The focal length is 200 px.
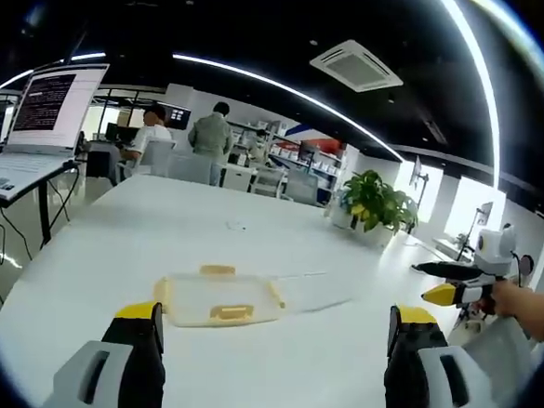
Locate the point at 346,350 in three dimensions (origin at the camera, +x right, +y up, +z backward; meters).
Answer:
(0.110, -0.217, -0.217)

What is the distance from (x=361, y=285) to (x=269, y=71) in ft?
14.275

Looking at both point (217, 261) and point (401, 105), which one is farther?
point (401, 105)

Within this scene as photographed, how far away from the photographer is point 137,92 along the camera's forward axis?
400.0 cm

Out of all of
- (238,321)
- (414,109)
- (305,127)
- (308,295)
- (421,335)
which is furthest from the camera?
(305,127)

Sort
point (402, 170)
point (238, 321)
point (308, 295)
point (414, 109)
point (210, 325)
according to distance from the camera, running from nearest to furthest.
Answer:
point (210, 325), point (238, 321), point (308, 295), point (414, 109), point (402, 170)

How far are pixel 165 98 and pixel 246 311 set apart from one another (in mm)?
6057

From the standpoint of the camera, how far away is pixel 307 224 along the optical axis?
879 millimetres

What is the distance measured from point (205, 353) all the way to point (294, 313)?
0.545 ft

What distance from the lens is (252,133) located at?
225.70 inches

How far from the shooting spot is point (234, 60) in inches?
129.86

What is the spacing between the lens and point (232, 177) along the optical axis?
311.5 cm

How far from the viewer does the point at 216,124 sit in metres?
2.388

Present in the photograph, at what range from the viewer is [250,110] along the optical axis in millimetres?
5650

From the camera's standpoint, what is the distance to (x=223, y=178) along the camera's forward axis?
307.4 cm

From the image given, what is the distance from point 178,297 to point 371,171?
0.968m

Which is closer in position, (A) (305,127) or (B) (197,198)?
(B) (197,198)

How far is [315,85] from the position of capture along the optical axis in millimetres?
3604

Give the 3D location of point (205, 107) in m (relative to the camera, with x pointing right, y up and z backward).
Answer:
(-1.926, 2.832, -5.025)

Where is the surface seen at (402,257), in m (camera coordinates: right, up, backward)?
(0.634, -0.255, -0.780)

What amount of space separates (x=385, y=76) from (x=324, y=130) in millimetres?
4334

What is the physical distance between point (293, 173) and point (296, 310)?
2325 millimetres
